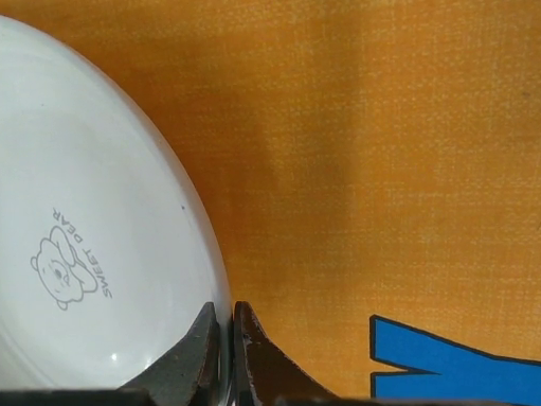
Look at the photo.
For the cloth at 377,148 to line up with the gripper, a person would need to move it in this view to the left.
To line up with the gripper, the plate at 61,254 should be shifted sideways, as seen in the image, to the right.
